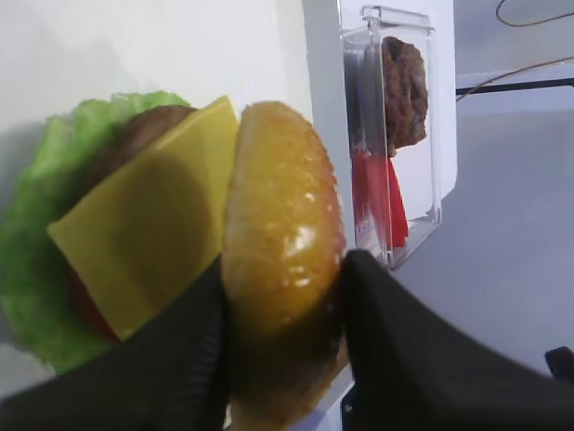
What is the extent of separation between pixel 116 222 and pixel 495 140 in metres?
1.442

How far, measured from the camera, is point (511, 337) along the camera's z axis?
1.606 meters

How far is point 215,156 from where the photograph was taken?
0.182 metres

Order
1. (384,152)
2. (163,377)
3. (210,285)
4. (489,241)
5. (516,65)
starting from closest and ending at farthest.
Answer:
(163,377) < (210,285) < (384,152) < (516,65) < (489,241)

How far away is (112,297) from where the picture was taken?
148 mm

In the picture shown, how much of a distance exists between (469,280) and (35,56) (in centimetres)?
164.6

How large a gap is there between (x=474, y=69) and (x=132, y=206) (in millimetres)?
1245

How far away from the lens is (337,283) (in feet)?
0.360

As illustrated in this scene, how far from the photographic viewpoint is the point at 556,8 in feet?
3.481

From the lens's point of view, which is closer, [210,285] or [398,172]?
[210,285]

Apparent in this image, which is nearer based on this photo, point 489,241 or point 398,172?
point 398,172

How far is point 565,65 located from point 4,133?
1.169 meters

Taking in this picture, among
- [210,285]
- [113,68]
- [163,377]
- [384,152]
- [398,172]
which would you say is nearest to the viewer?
[163,377]

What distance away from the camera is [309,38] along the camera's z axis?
1.064 ft

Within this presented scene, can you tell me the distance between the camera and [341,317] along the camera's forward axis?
0.115 metres

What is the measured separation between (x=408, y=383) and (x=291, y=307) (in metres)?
0.036

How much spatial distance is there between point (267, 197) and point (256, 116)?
0.026 m

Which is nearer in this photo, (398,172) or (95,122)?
(95,122)

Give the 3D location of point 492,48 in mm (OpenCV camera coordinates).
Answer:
(528, -428, 1160)

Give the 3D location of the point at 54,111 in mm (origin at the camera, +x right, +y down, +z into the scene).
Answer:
(-90, -40, 175)

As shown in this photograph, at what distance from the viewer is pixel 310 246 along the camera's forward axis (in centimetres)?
10.0

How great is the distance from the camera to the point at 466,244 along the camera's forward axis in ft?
5.149

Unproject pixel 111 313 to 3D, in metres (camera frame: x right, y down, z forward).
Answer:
(-0.056, 0.031, 0.149)
